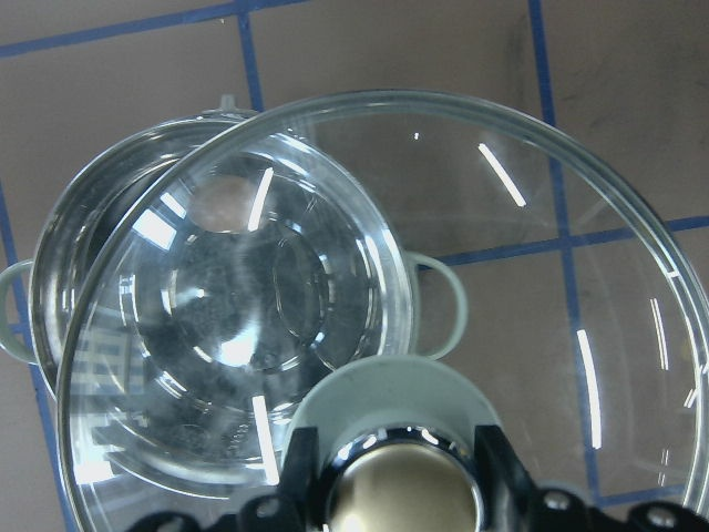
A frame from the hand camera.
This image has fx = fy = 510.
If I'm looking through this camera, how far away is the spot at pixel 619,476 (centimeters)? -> Looks like 45.5 centimeters.
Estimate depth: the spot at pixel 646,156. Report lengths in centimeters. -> It's 43.0 centimeters away.
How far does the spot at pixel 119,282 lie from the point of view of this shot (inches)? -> The depth is 8.3 inches.
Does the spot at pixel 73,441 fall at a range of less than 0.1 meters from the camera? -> No
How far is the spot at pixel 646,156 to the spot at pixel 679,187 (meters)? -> approx 0.039 meters
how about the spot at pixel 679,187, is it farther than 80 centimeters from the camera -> No
